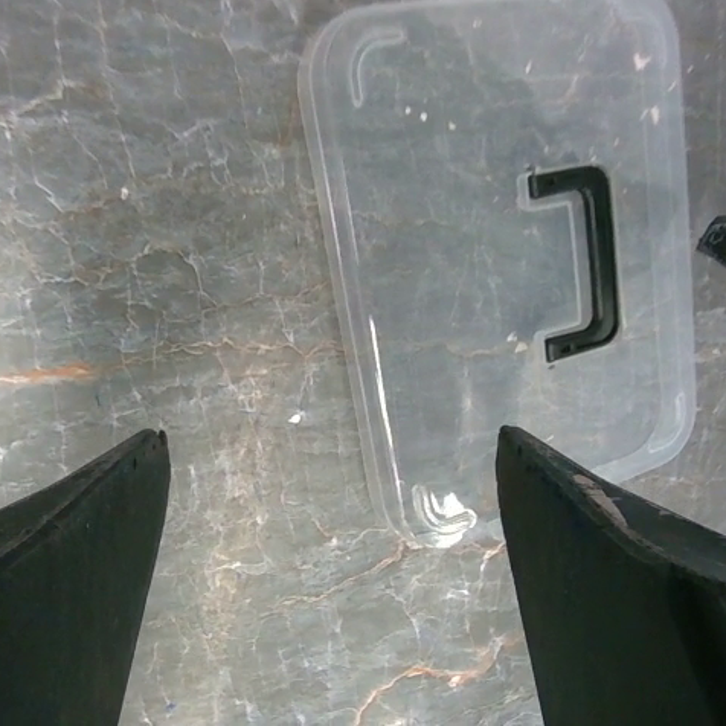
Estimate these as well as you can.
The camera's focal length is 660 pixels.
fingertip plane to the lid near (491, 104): 0.179 metres
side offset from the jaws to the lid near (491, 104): right: 0.068 metres
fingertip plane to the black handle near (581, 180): 0.149 metres
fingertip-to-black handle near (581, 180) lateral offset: right: 0.103 metres
